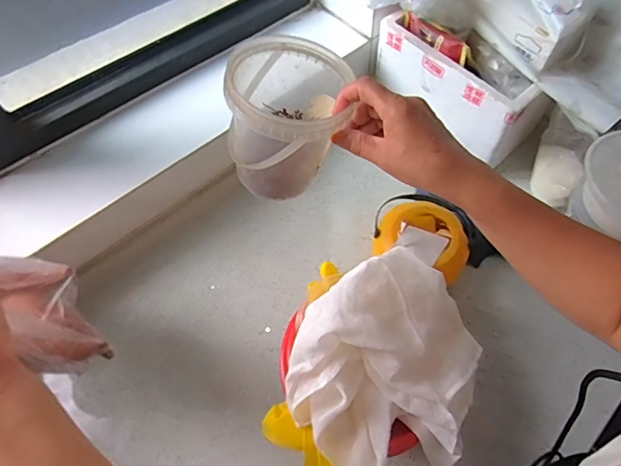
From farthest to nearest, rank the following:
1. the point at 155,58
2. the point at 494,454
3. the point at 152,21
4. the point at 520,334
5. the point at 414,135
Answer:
1. the point at 152,21
2. the point at 155,58
3. the point at 520,334
4. the point at 494,454
5. the point at 414,135

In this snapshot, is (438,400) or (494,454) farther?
(494,454)

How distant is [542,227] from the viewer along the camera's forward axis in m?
0.373

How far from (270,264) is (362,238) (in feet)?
0.457

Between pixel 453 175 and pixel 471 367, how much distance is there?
247 millimetres

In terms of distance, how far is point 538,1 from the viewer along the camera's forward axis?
54.7 centimetres

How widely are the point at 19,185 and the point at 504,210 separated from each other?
594 millimetres

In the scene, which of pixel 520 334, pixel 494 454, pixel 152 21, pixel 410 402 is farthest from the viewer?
pixel 152 21

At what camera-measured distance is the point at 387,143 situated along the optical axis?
15.05 inches

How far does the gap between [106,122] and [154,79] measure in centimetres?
9.2

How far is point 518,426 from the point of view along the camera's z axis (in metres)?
0.566

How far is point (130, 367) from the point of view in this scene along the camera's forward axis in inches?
24.97

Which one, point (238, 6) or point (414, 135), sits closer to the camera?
point (414, 135)

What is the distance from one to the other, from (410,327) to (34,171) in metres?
0.523

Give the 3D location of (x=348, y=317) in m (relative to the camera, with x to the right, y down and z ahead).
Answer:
(0.038, 0.078, 0.448)

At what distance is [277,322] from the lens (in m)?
0.644

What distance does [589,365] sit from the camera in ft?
1.903

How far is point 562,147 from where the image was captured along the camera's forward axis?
0.673m

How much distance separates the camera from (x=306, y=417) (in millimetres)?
448

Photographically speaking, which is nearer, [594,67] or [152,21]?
[594,67]

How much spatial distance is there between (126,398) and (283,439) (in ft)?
0.854

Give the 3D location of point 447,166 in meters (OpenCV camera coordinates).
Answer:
(0.111, -0.054, 0.360)

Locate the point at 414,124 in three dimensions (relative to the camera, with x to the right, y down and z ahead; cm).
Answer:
(8.6, -8.9, 36.7)
